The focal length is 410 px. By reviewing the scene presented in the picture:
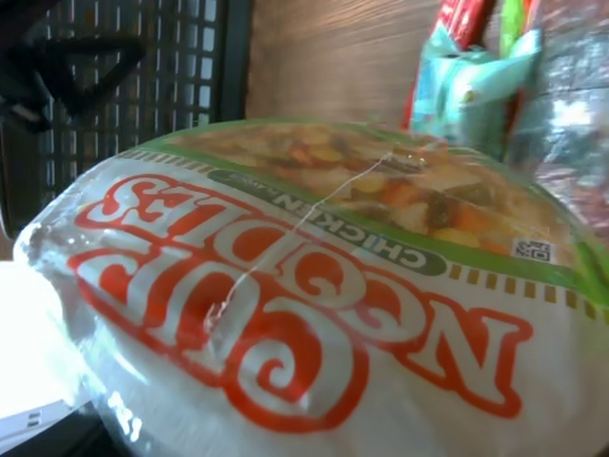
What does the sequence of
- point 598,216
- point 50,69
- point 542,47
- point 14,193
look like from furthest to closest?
point 14,193 > point 50,69 > point 542,47 > point 598,216

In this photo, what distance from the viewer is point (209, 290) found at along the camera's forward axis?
6.7 centimetres

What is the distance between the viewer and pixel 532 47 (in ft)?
0.544

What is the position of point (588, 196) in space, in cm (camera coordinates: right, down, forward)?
(10.3, -1.2, 14.4)

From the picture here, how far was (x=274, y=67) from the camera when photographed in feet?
1.571

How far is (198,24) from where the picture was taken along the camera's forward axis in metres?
0.525

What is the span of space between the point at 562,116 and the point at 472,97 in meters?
0.038

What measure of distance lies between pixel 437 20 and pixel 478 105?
0.345 feet

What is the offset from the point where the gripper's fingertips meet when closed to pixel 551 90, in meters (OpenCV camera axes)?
(0.095, -0.090, 0.064)

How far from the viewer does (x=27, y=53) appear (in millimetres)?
302

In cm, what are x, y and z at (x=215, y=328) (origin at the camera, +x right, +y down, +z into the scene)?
(-1.3, 1.5, 6.3)

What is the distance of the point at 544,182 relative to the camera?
0.527 ft

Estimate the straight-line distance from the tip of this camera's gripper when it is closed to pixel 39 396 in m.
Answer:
2.837

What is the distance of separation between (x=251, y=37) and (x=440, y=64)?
0.406 metres

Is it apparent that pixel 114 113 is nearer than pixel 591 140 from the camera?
No

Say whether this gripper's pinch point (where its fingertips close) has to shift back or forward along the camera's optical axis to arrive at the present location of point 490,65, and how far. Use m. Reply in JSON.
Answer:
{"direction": "forward", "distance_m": 0.077}

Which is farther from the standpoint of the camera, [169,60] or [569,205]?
[169,60]

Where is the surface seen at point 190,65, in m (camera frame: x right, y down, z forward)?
(-0.145, -0.209, 0.532)

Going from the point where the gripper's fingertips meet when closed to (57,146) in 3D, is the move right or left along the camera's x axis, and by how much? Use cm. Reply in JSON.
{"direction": "left", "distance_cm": 28.5}

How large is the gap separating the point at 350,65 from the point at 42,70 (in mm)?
234

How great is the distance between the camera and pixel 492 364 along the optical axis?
61mm

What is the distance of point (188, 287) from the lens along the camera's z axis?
6.8 centimetres

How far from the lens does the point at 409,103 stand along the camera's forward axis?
27.7cm

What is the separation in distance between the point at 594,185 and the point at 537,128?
35 millimetres

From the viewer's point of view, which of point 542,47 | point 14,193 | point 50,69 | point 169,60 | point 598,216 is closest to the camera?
point 598,216

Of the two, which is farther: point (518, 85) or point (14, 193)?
point (14, 193)
